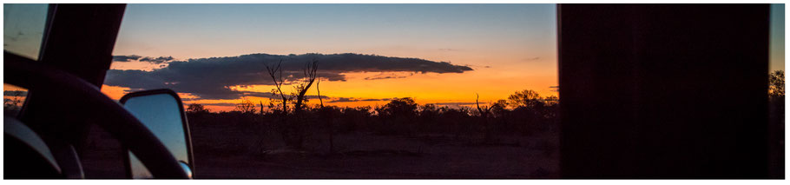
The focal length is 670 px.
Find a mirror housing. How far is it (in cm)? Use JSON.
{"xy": [161, 127], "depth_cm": 162.1}
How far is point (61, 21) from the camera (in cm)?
155.4
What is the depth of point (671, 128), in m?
1.522
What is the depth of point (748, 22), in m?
1.519
